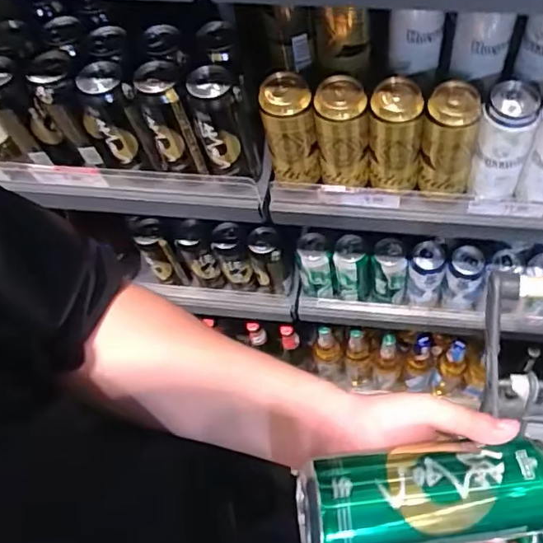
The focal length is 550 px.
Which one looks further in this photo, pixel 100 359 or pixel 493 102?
pixel 493 102

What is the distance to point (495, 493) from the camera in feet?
1.08

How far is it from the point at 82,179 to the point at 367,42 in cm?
44.5

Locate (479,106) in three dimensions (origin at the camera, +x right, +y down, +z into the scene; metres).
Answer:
(0.235, -0.185, 0.592)

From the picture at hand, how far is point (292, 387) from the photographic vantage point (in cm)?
38.7

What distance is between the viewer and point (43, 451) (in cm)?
32.9

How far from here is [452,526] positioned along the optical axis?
0.32 metres

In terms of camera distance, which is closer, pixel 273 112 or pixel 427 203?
pixel 273 112

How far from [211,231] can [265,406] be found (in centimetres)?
64.6

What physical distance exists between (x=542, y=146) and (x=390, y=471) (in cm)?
45.3

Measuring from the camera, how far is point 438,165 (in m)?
0.67

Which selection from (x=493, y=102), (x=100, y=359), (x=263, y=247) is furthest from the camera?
(x=263, y=247)

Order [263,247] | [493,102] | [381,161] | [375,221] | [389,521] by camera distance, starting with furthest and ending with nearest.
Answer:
[263,247] → [375,221] → [381,161] → [493,102] → [389,521]

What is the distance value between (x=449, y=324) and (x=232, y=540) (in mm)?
772

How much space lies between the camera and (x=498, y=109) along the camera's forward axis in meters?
0.60

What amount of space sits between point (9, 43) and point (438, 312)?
0.78 m

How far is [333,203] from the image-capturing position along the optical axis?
752 mm

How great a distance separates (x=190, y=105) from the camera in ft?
2.23

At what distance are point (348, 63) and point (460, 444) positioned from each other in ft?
1.61

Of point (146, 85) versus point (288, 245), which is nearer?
point (146, 85)

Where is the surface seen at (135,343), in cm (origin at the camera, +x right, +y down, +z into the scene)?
(-9.4, 5.2, 40.9)

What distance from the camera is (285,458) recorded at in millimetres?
391

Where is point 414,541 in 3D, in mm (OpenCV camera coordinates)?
(86, 161, 312)
